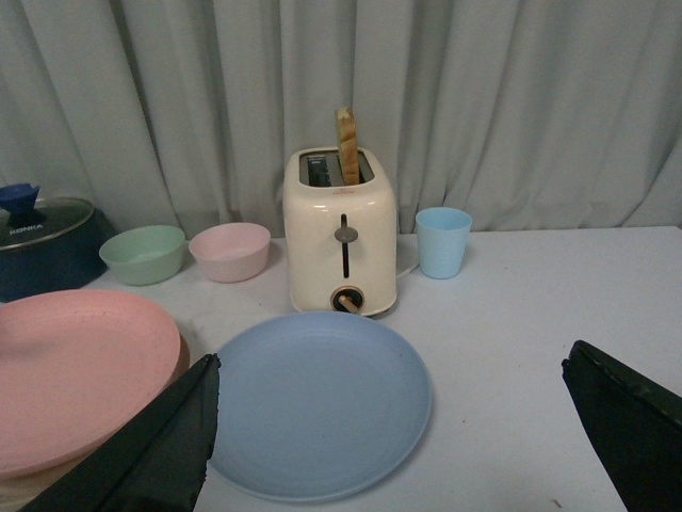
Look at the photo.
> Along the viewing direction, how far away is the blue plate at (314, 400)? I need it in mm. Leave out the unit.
420
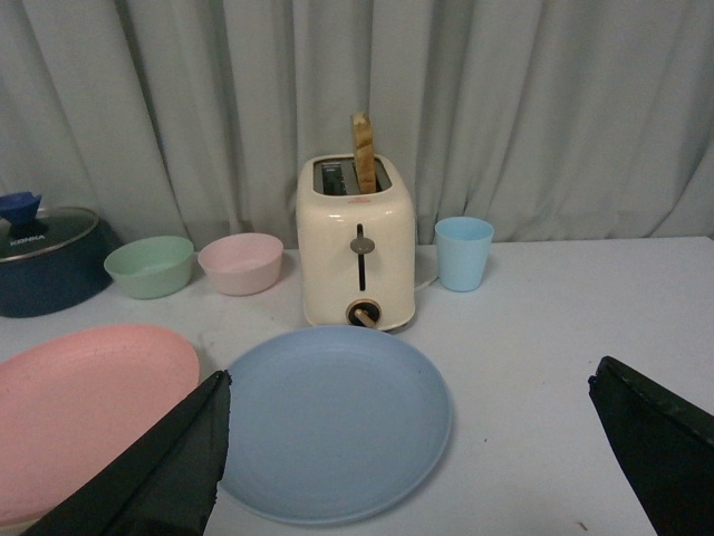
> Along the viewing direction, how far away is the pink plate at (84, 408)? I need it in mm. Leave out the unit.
440
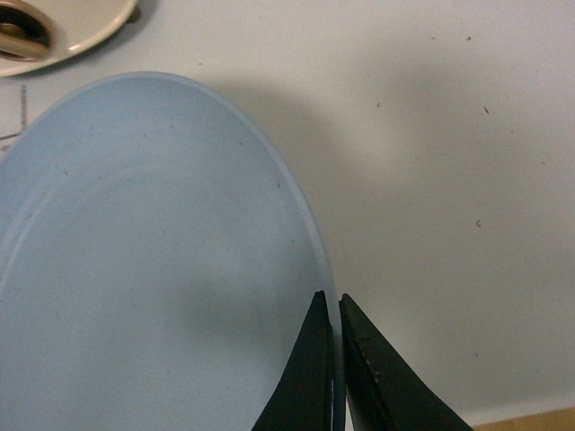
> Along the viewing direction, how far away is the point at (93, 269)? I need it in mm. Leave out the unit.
164
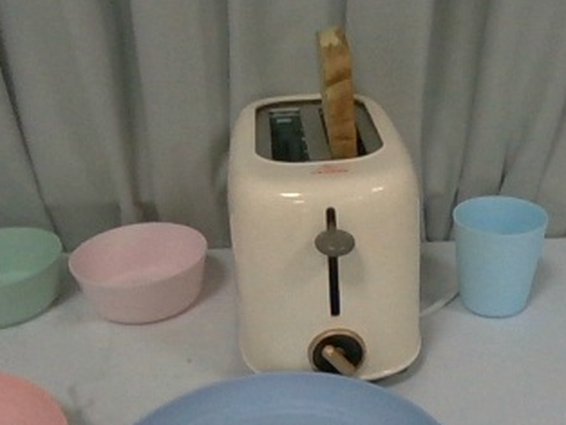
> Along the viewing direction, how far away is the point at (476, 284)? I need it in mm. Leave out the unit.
587
